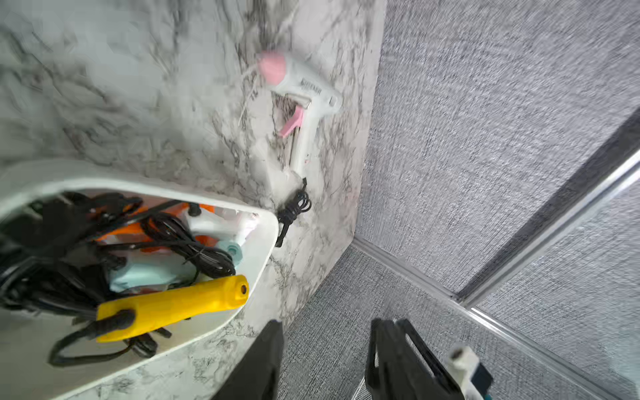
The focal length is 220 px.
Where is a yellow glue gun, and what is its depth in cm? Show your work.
Pixel: (161, 309)
Endpoints: (166, 291), (175, 322)
Apparent span = sqrt((175 - 166)^2 + (322 - 291)^2) = 32 px
Physical span: about 2.2 cm
Distance from the camera = focal length * physical span / apparent span = 220 * 2.2 / 32 = 15.1 cm
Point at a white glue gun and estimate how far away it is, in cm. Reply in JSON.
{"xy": [292, 79], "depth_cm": 24.8}
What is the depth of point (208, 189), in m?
0.26
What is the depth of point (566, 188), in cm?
45.6
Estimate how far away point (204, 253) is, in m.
0.21
